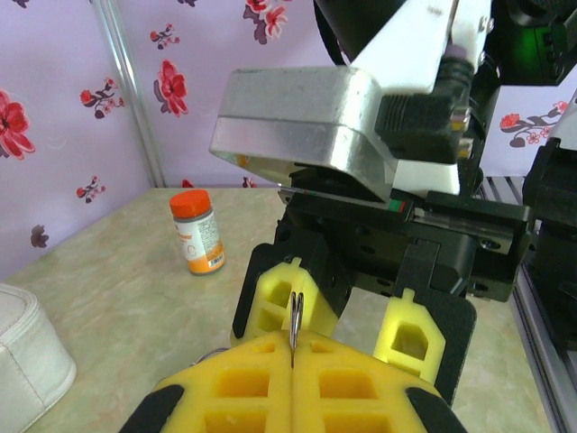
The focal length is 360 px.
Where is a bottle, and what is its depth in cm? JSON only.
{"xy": [193, 214], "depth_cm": 45.1}
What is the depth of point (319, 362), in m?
0.073
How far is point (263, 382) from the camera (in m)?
0.071
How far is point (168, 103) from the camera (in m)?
0.805
